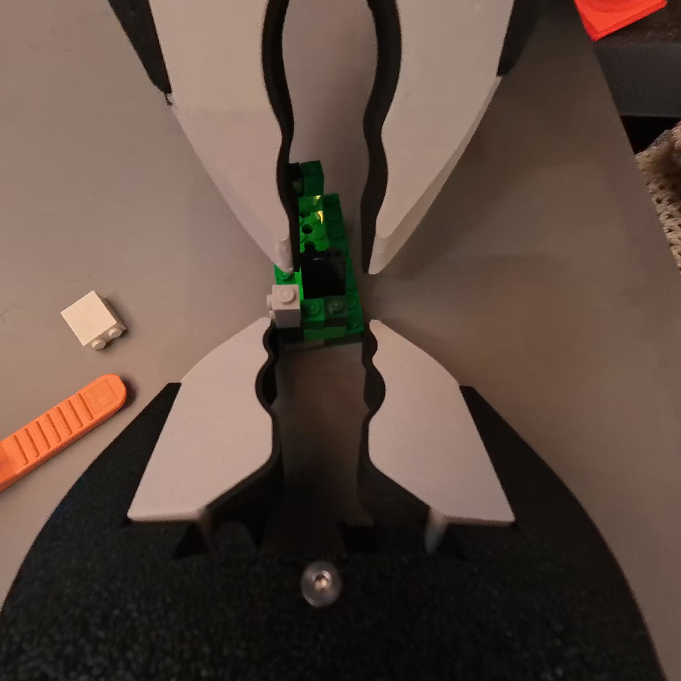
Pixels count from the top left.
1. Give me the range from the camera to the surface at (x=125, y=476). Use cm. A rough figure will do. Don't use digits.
Six centimetres.
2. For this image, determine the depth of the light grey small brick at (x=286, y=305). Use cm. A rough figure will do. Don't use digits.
Ten centimetres.
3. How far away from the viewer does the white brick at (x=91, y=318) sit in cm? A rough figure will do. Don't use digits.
Thirteen centimetres.
